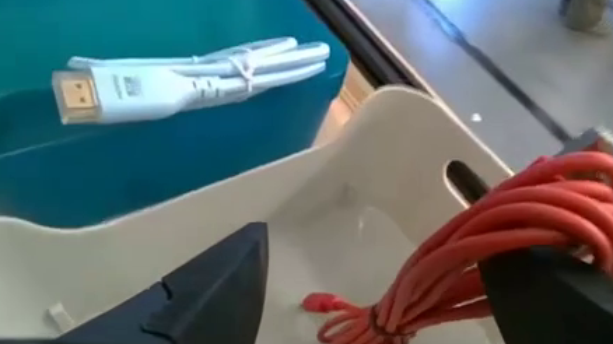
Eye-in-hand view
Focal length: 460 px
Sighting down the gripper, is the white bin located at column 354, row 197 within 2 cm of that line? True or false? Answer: false
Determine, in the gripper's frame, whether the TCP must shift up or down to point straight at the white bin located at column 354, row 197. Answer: down
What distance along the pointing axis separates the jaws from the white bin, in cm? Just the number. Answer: 11.8
